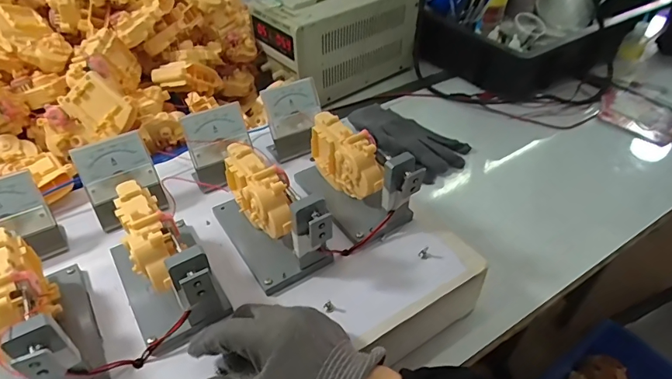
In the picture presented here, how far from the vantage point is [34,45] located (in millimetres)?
526

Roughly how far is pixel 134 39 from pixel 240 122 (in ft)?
0.682

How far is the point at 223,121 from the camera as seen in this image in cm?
46.7

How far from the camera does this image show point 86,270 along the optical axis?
0.396 meters

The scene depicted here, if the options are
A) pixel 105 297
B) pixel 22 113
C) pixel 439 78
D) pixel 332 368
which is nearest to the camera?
pixel 332 368

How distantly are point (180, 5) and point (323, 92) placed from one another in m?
0.246

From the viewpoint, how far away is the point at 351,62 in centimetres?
74.5

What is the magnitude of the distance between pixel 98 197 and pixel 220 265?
134mm

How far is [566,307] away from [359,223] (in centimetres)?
93.8

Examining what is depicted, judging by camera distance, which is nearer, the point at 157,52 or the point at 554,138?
the point at 157,52

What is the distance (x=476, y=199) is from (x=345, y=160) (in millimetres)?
389

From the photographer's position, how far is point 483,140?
0.729 meters

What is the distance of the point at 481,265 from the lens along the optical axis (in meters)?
0.404

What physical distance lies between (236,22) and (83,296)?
491 millimetres

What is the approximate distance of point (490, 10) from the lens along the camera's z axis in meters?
0.863

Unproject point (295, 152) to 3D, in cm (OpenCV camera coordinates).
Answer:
(-4.9, -4.4, 52.8)

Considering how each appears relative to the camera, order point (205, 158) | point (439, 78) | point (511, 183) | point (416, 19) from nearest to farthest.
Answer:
point (205, 158), point (511, 183), point (416, 19), point (439, 78)

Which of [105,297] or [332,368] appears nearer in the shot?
[332,368]

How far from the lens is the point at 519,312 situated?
1.526ft

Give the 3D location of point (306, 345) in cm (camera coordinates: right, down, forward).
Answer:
(-1.9, 10.1, 28.2)

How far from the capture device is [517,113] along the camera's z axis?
0.737m

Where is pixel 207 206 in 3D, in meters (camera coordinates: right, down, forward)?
(-0.133, 0.017, 0.456)

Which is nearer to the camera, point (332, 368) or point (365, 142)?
point (332, 368)
